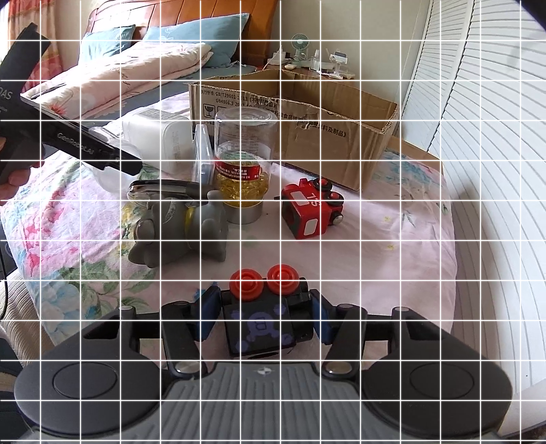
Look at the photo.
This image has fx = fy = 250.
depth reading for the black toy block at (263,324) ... 0.12 m
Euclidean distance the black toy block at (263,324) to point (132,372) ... 0.08 m
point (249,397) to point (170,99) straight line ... 0.56 m
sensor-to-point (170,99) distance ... 0.46 m
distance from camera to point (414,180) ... 0.31 m
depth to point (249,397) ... 0.05 m
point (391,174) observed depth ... 0.32 m
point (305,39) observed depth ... 1.06 m
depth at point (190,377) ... 0.05 m
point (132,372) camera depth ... 0.05 m
